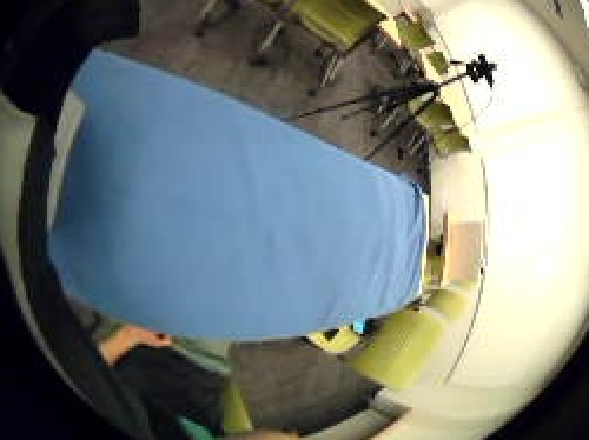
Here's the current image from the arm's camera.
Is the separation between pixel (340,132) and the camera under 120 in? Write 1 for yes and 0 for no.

1

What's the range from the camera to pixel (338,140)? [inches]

55.5 in

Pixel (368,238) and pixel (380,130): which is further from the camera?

pixel (380,130)

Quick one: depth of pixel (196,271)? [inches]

10.6 in

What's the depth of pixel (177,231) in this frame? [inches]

10.0 in

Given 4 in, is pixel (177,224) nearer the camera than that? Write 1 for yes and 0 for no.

0

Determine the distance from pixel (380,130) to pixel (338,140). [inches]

25.3 in

